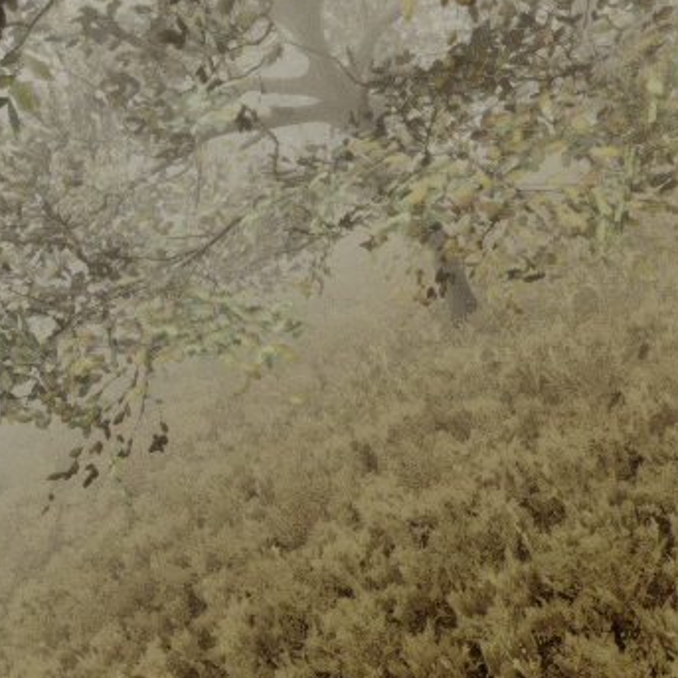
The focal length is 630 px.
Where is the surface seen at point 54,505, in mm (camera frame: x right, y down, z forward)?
(-5255, 3041, 11274)

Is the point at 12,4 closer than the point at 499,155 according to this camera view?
Yes

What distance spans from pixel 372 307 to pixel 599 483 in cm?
849

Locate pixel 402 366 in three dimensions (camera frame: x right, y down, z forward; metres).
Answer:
(0.98, 0.44, 10.40)

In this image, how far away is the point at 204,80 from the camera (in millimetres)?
4986

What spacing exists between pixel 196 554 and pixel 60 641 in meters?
1.95

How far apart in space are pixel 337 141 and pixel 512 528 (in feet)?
69.3

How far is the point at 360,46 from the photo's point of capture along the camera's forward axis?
9.71 metres

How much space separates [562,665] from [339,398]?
5.40m

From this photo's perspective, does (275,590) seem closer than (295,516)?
Yes

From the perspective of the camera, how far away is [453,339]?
942 cm

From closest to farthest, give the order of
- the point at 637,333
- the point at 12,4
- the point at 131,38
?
the point at 12,4
the point at 131,38
the point at 637,333

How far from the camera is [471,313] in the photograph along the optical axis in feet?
33.8

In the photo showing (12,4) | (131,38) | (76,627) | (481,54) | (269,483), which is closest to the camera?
(12,4)

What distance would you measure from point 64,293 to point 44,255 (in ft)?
2.02

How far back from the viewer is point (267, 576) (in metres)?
6.23

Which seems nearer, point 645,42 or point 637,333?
point 645,42

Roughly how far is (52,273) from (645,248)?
793cm

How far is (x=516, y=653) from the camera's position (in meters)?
4.67

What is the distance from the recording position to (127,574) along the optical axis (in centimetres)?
819

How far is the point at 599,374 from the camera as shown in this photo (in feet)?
22.9

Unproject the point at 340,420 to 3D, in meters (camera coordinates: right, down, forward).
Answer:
(-0.01, 1.12, 8.81)

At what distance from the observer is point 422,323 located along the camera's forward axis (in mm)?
10553
